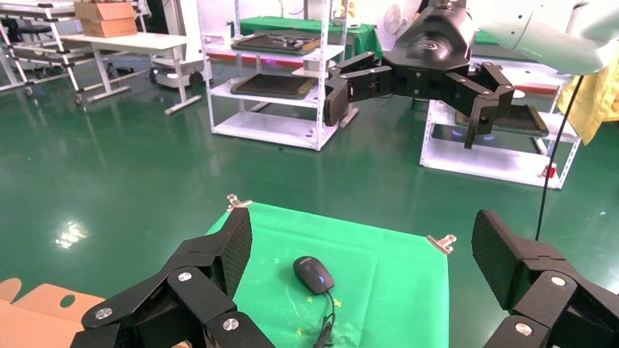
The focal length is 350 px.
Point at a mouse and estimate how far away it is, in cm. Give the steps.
Position in the image: (312, 274)
Edge pixels: (299, 257), (326, 291)
Apparent size = sqrt((326 - 299)^2 + (291 - 257)^2) = 43 px
Real size: about 8.9 cm
Depth = focal length * real size / apparent size = 350 * 8.9 / 43 = 72.4 cm
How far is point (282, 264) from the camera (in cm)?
77.7
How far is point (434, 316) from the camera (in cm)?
68.4
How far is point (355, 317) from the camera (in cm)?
67.0
